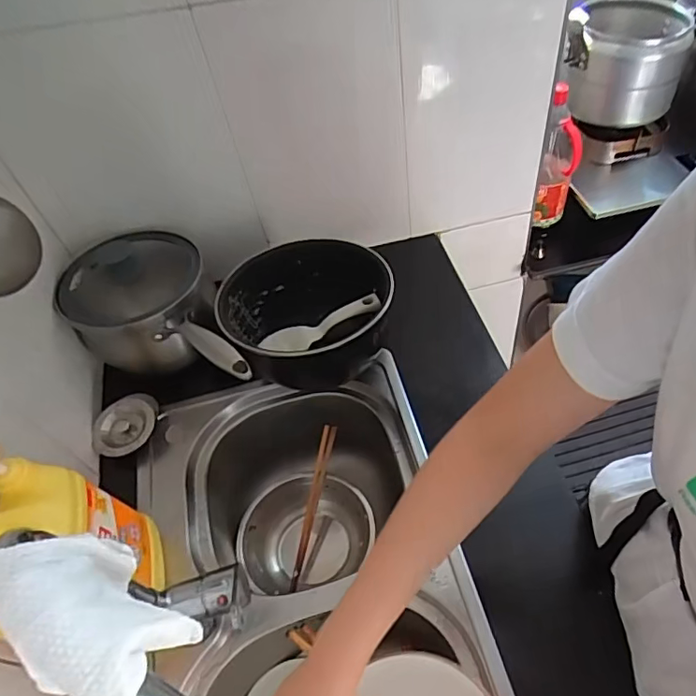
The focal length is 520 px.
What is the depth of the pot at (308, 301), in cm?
75.5
